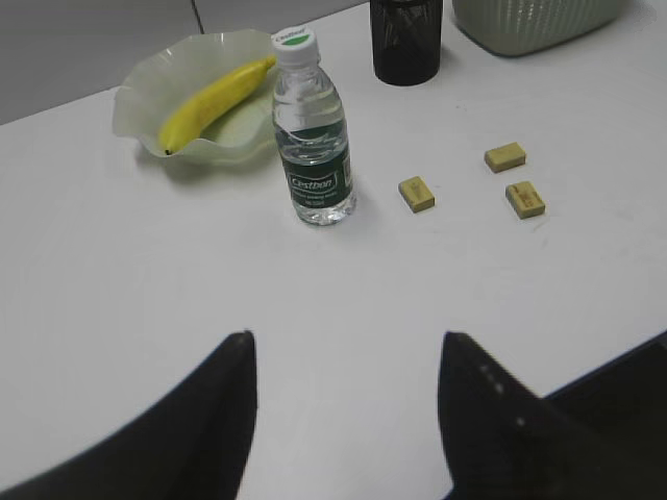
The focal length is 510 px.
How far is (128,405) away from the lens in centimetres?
37.4

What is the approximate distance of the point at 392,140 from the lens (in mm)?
529

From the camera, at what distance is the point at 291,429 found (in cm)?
34.8

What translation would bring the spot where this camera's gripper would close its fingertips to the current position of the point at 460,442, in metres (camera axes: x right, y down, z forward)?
(0.022, 0.006, -0.018)

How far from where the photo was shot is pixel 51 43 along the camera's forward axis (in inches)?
23.40

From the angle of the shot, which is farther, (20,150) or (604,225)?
(20,150)

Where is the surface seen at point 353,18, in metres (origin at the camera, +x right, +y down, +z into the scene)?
(0.027, -0.291, 0.703)

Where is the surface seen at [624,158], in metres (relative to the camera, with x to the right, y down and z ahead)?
(0.267, -0.067, 0.475)

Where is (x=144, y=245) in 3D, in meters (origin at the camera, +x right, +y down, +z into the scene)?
(-0.175, 0.013, 0.475)

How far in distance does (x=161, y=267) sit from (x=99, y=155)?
19.2cm

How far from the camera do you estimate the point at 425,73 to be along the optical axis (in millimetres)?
581

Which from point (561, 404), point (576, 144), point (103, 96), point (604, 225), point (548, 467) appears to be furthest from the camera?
point (103, 96)

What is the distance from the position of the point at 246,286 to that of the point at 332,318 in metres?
0.081

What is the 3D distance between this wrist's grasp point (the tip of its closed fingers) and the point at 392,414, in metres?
0.247

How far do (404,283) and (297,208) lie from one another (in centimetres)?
11.9

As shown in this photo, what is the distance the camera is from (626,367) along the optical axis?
0.361 meters

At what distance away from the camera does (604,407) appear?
13.94 inches

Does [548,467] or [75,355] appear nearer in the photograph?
[548,467]

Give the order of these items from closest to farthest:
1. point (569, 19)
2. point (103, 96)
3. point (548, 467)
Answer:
point (548, 467) < point (569, 19) < point (103, 96)

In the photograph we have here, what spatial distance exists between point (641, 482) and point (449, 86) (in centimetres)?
55.5

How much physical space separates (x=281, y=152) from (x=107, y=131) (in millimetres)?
289

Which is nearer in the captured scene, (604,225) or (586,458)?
(586,458)

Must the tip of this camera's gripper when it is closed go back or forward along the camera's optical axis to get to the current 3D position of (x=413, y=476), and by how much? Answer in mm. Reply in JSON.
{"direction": "forward", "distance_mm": 201}

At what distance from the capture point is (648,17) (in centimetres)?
61.6

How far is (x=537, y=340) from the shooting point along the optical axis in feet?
1.216

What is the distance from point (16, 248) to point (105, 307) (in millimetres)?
133

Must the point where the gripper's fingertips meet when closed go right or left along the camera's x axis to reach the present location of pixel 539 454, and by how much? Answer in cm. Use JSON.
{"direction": "right", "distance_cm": 2.6}
